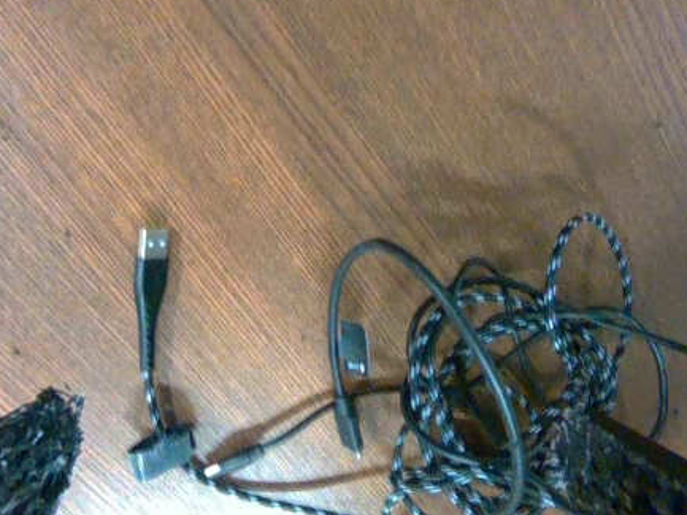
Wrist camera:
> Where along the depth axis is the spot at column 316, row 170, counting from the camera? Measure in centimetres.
About 23.9 centimetres.
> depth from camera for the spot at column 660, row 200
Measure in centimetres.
About 29.1 centimetres.
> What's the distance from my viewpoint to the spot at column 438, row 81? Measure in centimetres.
About 24.8 centimetres.
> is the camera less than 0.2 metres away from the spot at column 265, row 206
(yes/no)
No.
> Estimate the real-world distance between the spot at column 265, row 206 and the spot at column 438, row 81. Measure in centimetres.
About 10.3 centimetres.
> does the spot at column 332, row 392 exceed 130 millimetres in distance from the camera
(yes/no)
Yes.
